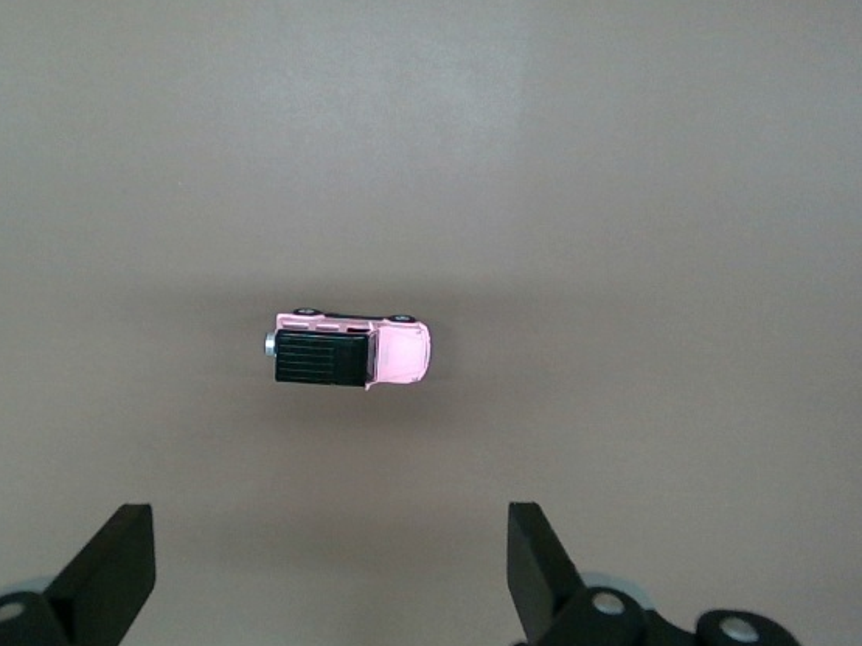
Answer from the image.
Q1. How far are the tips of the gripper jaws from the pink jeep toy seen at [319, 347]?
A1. Approx. 29.2 cm.

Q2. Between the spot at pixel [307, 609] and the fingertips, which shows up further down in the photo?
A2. The spot at pixel [307, 609].

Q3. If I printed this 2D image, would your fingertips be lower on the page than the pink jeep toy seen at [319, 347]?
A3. Yes.

